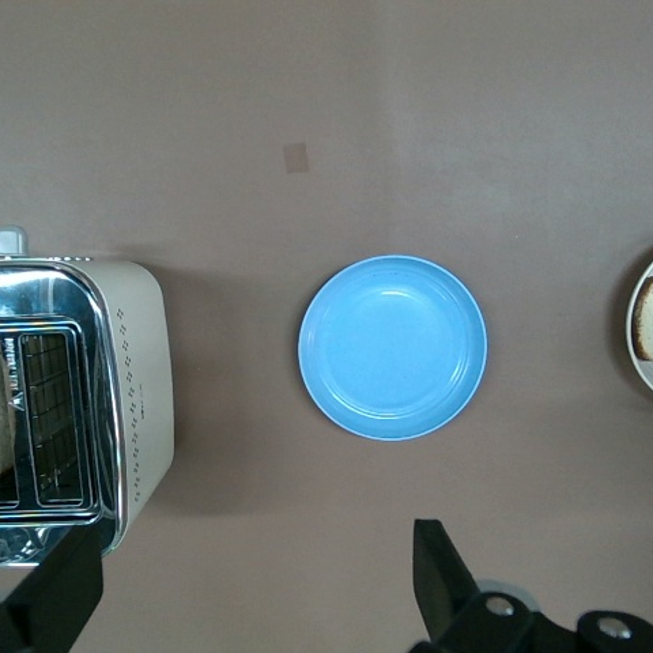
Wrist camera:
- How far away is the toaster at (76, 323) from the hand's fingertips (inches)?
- 11.3in
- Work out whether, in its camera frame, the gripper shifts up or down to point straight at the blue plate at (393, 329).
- up
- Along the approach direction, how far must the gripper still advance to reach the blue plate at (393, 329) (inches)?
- 16.1in
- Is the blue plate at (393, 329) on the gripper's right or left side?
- right
